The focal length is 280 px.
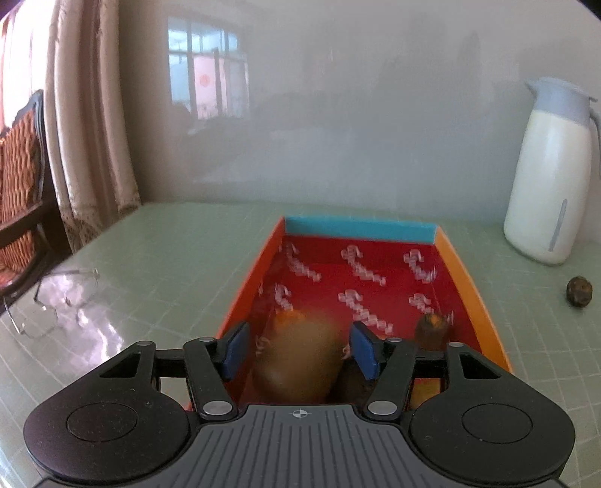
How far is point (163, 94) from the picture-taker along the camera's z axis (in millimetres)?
447

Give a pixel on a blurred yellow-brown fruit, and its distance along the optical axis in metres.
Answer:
(301, 360), 0.150 metres

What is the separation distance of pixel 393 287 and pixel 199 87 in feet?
1.565

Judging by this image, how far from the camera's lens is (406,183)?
1.393 feet

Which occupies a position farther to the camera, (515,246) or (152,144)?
(152,144)

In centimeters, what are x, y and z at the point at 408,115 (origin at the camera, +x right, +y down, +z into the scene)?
(16.8, -22.3, 36.9)

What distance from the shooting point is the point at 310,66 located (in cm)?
36.9

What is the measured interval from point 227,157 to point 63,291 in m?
0.363

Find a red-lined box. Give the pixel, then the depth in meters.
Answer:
(466, 285), 0.189 meters

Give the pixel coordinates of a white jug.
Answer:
(545, 180)

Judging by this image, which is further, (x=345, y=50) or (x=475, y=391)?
(x=345, y=50)

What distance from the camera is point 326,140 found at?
1.401ft

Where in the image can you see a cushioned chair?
(19,188)

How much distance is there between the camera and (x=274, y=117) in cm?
42.8

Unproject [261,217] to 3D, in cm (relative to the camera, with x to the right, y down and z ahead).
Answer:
(-6.0, -6.5, 43.3)

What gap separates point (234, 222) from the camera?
42.1 centimetres

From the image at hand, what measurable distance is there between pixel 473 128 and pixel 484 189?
0.103m

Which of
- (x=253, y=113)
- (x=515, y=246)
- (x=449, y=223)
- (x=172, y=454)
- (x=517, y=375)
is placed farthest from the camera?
(x=253, y=113)

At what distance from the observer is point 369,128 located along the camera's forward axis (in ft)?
1.305

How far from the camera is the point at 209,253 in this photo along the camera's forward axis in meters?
0.342

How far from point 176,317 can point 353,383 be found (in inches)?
6.85

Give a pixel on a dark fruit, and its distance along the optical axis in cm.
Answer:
(432, 330), 18.9 cm
